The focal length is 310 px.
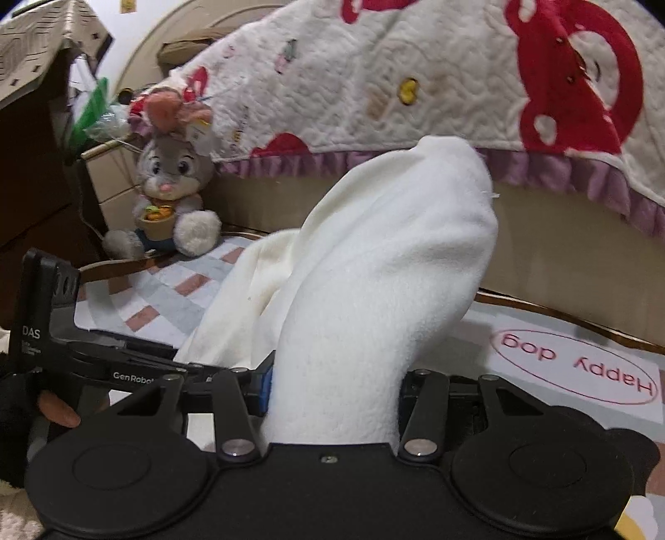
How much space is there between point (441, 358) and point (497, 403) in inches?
11.69

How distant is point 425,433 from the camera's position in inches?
2.43

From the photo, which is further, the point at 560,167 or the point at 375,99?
the point at 375,99

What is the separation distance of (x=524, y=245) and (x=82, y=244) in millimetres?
831

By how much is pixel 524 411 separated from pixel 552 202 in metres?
0.37

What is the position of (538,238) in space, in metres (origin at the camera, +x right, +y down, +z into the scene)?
(0.289, -0.066, 0.350)

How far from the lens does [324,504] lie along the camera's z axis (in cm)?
4.3

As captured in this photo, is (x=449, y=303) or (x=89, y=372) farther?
(x=89, y=372)

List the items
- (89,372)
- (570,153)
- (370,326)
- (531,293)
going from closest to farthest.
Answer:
(370,326)
(89,372)
(570,153)
(531,293)

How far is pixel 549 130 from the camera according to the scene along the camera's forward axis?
0.26 metres

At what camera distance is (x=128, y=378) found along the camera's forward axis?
16.1cm

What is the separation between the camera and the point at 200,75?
682 mm

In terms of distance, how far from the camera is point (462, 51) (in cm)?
28.2

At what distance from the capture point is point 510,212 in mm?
364

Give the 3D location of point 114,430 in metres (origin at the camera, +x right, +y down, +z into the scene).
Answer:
(-0.049, 0.033, 0.053)

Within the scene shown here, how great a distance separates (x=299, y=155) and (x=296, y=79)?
148 mm

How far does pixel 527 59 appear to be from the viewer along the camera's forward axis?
0.23 metres
